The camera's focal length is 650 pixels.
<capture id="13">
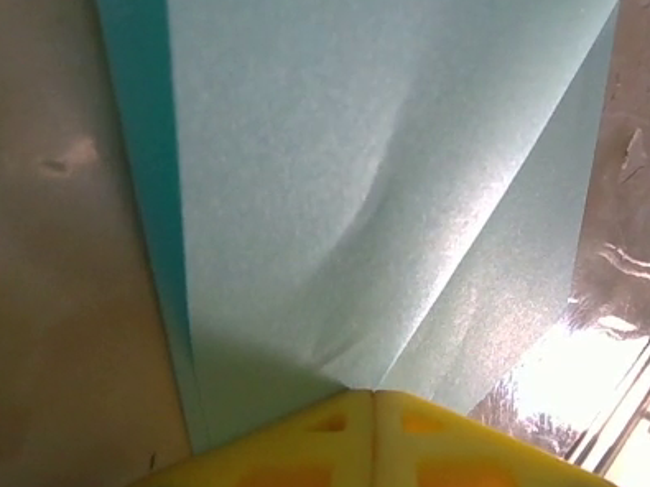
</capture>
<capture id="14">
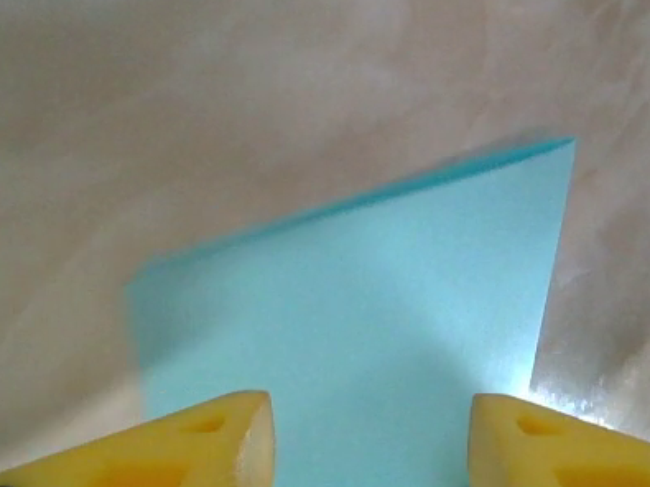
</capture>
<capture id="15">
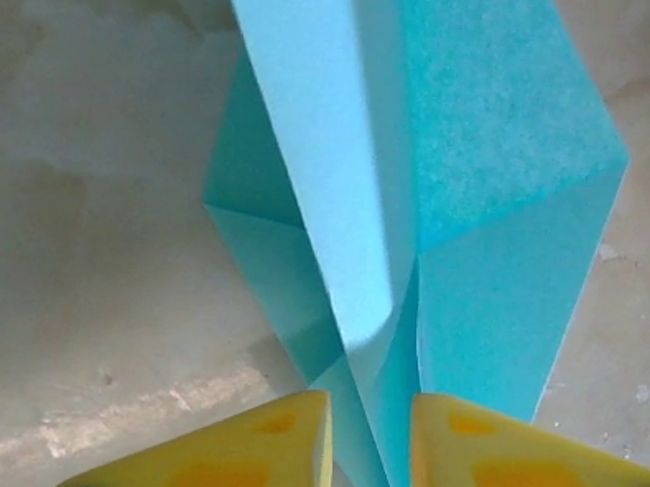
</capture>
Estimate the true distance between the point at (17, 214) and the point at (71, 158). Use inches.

0.5

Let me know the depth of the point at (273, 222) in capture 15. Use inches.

5.2

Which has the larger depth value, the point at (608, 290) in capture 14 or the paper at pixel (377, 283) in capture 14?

point at (608, 290) in capture 14

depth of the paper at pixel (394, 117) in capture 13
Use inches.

3.0

